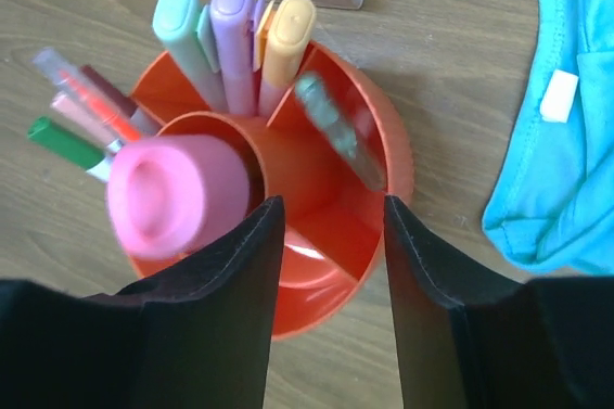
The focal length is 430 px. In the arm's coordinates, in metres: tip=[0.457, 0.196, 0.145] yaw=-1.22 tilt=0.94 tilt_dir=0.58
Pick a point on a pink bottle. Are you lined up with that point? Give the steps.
Pink bottle: pixel (179, 189)
Where the gripper would land if lowered vertically: (401, 187)
Error right in the picture ≈ -0.043 m
Error up in the picture ≈ 0.007 m
Picture right, in the arm's axes = (cos(yaw), sin(yaw)) = (cos(-1.22), sin(-1.22)) = (0.344, -0.939)
Picture up, in the arm's axes = (-sin(yaw), cos(yaw)) = (0.939, 0.344)
Move = error right · picture right + error up · picture up = -0.043 · (0.344, -0.939) + 0.007 · (0.939, 0.344) = (-0.008, 0.043) m
Target = tip + move = (0.457, 0.196) + (-0.008, 0.043) = (0.449, 0.239) m
Length of the move = √((-0.008)² + 0.043²) = 0.044 m
Lined up (within 0.02 m)? 0.044 ≥ 0.02, so no
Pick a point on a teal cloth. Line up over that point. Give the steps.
Teal cloth: pixel (593, 194)
Where the gripper would land if lowered vertically: (401, 187)
Error right in the picture ≈ 0.107 m
Error up in the picture ≈ -0.003 m
Picture right, in the arm's axes = (cos(yaw), sin(yaw)) = (cos(-1.22), sin(-1.22)) = (0.344, -0.939)
Picture up, in the arm's axes = (-sin(yaw), cos(yaw)) = (0.939, 0.344)
Move = error right · picture right + error up · picture up = 0.107 · (0.344, -0.939) + (-0.003) · (0.939, 0.344) = (0.034, -0.102) m
Target = tip + move = (0.457, 0.196) + (0.034, -0.102) = (0.491, 0.094) m
Length of the move = √(0.034² + (-0.102)²) = 0.108 m
Already lined up (within 0.02 m)? 0.108 ≥ 0.02, so no
